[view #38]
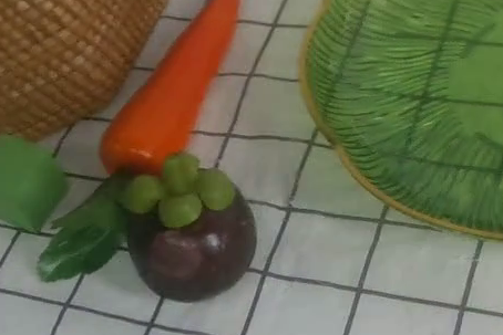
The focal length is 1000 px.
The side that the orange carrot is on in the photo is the left.
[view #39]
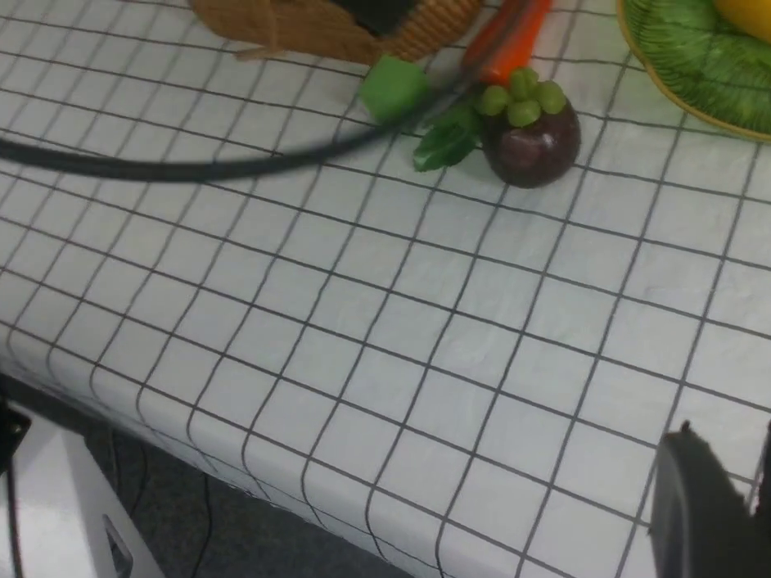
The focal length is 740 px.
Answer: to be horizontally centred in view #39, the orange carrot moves left.
